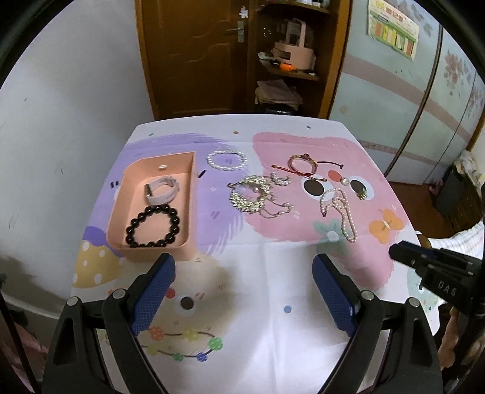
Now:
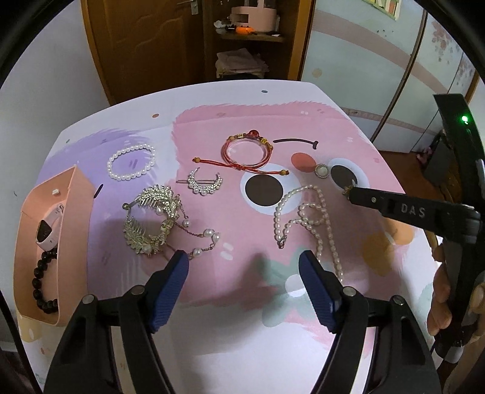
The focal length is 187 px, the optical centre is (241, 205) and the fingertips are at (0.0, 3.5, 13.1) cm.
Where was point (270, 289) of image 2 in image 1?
[320, 236]
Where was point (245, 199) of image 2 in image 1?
[304, 190]
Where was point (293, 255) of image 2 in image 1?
[330, 221]
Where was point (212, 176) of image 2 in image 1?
[285, 176]
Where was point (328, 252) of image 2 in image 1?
[349, 223]
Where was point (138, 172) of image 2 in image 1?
[236, 167]
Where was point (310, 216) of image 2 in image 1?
[339, 204]
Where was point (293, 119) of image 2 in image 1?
[328, 149]
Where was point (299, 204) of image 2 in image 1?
[332, 197]
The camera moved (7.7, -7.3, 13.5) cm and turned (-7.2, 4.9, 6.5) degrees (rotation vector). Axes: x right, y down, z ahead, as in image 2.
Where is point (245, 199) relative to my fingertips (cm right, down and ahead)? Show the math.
Same point in image 1: (304, 190)
Lens distortion: too large to triangulate
Depth ≈ 19.4 cm
Right of the camera = (x - centre x) × depth / focal length = (245 - 241) × 19.4 / 187 = 0.4 cm
Down from the camera = (y - centre y) × depth / focal length = (199 - 205) × 19.4 / 187 = -0.6 cm
Offset = (right, down, depth) - fingertips = (0.4, -0.6, 19.4) - (0.0, 3.5, 13.1) = (0.4, -4.1, 6.3) cm
Would closing now pinch that exact spot? no
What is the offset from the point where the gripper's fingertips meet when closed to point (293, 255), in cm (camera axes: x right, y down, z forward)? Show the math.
Same point in image 1: (330, 221)
Lens distortion: small
With the camera's turn undone = (330, 221) rotated by (7.2, -4.9, -6.5) degrees = (311, 188)
Shift in y = 188 - 255 = -67 px
Pixels from centre = 188 - 205 = -17 px
Depth = (focal length × move down - pixels from centre × move ahead) / shift = (187 × (-7.3) - (-17) × 13.5) / (-67) = (-1365.1 - (-229.5)) / (-67) = -1135.6 / (-67) = 16.9 cm
Right of the camera ≈ 5.0 cm
Down from the camera ≈ 4.8 cm
Offset = (right, down, depth) - fingertips = (5.0, 4.8, 16.9) - (0.0, 3.5, 13.1) = (5.0, 1.3, 3.8) cm
Would closing now pinch that exact spot? no
